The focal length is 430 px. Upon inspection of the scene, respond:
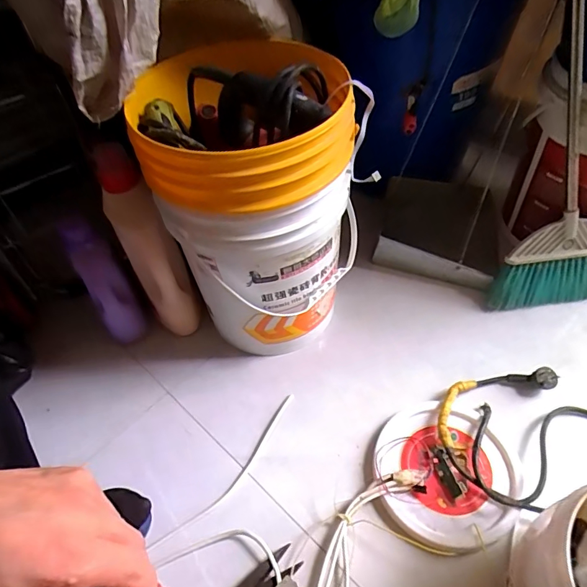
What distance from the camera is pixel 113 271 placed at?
77.4cm

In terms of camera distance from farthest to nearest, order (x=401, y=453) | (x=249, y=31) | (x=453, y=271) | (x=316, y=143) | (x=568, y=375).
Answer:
1. (x=453, y=271)
2. (x=568, y=375)
3. (x=401, y=453)
4. (x=249, y=31)
5. (x=316, y=143)

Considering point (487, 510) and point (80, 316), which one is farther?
point (80, 316)

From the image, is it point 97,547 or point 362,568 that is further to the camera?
point 362,568

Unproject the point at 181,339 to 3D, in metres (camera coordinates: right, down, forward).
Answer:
(-0.228, 0.095, 0.880)

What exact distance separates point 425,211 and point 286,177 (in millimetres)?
666

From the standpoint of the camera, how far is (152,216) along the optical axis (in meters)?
0.680

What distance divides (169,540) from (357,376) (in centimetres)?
41.0

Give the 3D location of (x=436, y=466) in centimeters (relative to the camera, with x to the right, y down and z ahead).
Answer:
(22.5, 27.3, 67.5)

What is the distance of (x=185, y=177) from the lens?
20.09 inches

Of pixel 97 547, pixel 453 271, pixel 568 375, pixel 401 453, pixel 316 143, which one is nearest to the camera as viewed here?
pixel 97 547

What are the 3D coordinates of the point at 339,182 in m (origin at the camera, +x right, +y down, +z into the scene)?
(0.063, -0.150, 0.598)

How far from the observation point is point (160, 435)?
2.501 ft

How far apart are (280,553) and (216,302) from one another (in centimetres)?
40.5

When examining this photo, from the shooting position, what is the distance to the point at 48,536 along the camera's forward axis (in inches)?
9.00

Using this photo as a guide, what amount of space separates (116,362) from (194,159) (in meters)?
0.560

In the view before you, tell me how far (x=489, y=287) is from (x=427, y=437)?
349 mm

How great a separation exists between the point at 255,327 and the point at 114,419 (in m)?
0.315

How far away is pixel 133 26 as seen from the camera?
0.470 metres

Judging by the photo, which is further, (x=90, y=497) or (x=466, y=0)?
(x=466, y=0)

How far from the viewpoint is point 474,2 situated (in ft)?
2.152

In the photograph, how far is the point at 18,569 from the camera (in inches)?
8.54

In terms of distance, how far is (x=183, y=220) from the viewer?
22.87 inches
